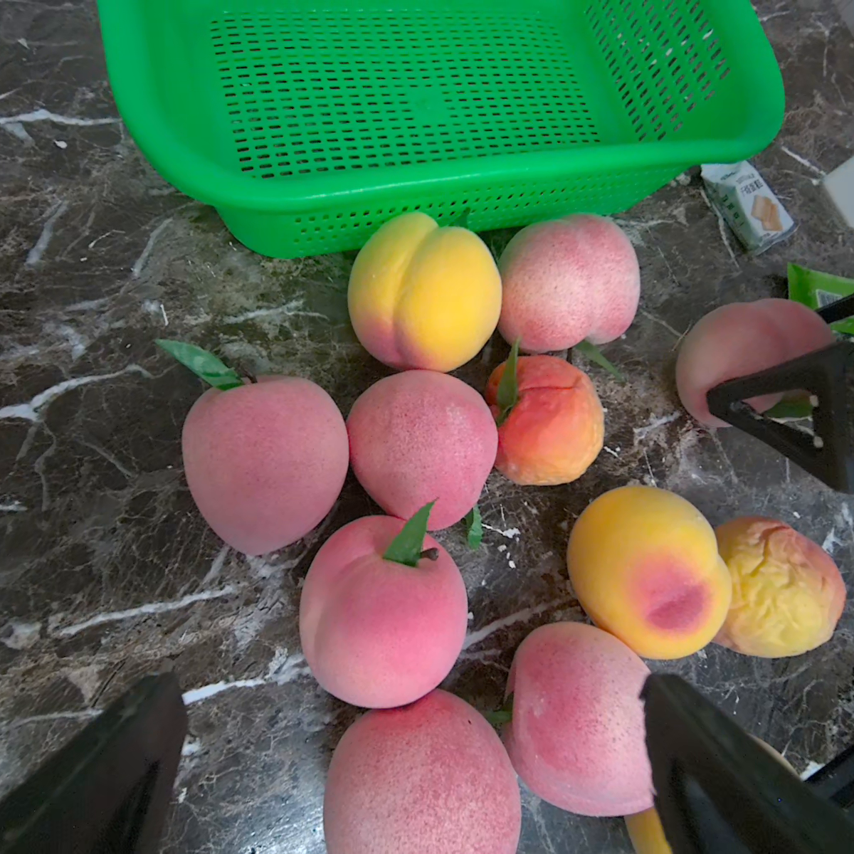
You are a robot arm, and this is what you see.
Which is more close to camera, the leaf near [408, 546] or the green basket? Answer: the leaf
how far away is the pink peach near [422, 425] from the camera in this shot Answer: roughly 221 mm
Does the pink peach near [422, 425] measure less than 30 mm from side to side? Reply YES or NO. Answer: NO
